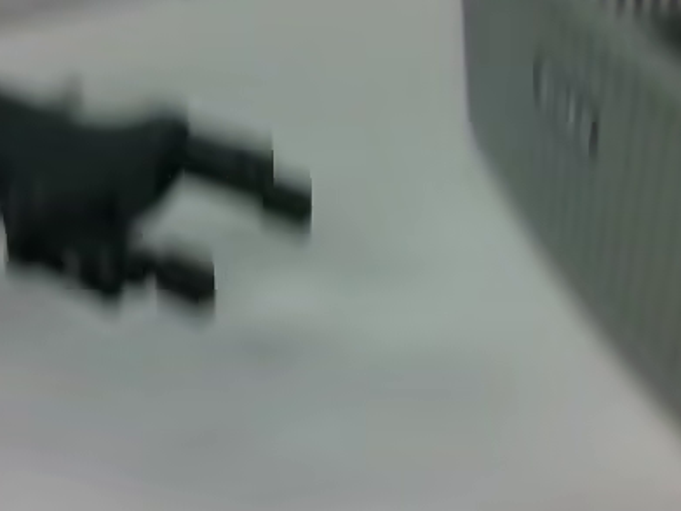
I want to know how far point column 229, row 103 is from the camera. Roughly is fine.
0.62 metres
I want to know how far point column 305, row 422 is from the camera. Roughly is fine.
0.43 metres
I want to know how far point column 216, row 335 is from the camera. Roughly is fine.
0.47 metres
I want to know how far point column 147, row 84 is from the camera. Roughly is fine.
0.64 metres
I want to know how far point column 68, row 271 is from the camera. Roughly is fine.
0.37 metres
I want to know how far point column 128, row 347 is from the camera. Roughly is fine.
0.47 metres
